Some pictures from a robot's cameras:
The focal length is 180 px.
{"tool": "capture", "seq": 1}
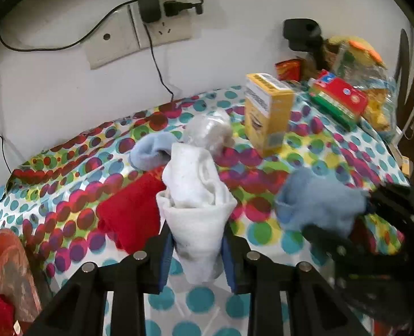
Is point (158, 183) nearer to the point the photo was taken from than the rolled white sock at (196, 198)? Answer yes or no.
No.

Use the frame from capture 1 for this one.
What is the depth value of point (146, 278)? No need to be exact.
0.06 m.

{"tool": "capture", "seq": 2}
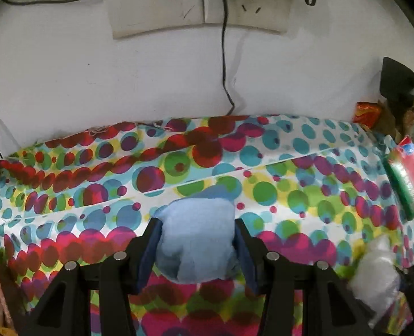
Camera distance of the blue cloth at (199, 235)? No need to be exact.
0.10 m.

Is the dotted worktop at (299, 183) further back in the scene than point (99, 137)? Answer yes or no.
No.

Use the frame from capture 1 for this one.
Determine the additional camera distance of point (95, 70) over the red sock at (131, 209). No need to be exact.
0.08 m.

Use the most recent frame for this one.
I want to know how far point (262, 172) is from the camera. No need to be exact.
0.17 m.

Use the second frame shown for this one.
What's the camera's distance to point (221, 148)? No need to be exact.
0.18 m.

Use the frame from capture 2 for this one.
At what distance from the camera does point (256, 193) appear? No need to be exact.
0.15 m.

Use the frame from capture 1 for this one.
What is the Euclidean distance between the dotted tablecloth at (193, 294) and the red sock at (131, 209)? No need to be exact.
0.09 m.

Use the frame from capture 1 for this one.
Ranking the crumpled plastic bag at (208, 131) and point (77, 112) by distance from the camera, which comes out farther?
Point (77, 112).

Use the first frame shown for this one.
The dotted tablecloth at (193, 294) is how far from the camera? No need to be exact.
0.12 m.

